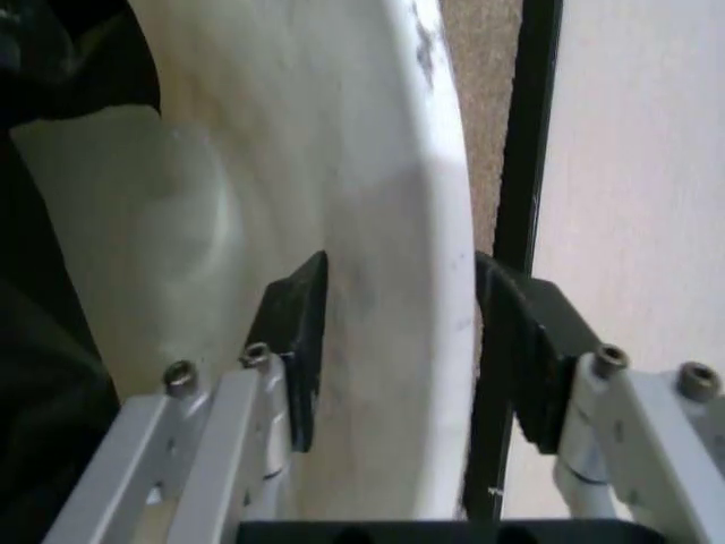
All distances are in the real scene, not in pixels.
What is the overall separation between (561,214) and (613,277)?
0.068 meters

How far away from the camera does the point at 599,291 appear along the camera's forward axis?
1.018 feet

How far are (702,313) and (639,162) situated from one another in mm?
97

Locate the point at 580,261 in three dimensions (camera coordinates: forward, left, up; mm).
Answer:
(329, -199, 10)

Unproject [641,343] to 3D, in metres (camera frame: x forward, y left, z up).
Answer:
(0.278, -0.216, -0.039)

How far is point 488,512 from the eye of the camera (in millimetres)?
401

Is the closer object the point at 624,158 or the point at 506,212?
the point at 624,158

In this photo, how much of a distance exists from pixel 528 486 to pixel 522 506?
0.017 metres

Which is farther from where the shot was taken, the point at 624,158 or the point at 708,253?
the point at 624,158

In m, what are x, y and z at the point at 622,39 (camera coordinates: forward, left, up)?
(0.308, -0.223, 0.150)

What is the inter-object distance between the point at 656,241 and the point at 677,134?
6.0cm

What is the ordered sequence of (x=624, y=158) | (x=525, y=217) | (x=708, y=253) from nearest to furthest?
(x=708, y=253), (x=624, y=158), (x=525, y=217)

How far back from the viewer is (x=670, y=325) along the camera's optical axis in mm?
262

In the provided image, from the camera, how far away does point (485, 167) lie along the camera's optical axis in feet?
1.337

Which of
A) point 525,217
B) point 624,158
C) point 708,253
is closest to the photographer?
point 708,253

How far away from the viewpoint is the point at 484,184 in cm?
40.9

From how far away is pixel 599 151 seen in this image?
31.9 cm

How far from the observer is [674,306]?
10.24 inches

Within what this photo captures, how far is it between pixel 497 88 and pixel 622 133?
13.8cm

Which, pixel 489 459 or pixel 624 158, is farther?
pixel 489 459

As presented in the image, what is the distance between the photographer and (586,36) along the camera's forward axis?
0.338 meters

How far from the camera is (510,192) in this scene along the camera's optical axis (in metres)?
0.404

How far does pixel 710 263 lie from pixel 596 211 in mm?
88
